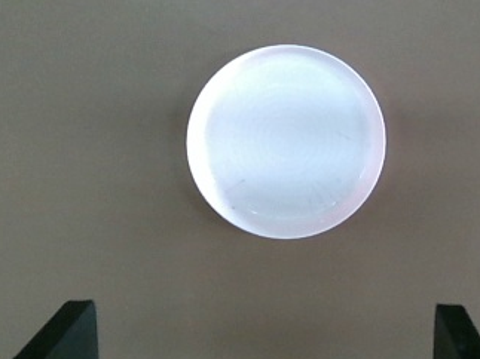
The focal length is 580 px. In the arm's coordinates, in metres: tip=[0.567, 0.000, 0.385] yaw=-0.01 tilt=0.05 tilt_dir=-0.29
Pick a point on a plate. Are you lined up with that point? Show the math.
Plate: pixel (287, 125)
Going straight down, the gripper lands at: (274, 119)
Error right in the image: about 0.012 m
Error up in the image: about -0.006 m
Image right, in the arm's axes = (cos(yaw), sin(yaw)) = (cos(-0.01), sin(-0.01)) = (1.000, -0.010)
Image up, in the arm's axes = (-sin(yaw), cos(yaw)) = (0.010, 1.000)
Move = error right * image right + error up * image up = 0.012 * (1.000, -0.010) + (-0.006) * (0.010, 1.000) = (0.012, -0.006) m
Target = tip + move = (0.567, 0.000) + (0.012, -0.006) = (0.579, -0.006) m
Distance to move = sqrt(0.012^2 + (-0.006)^2) = 0.013 m
Lined up (within 0.02 m)? 0.013 < 0.02, so yes
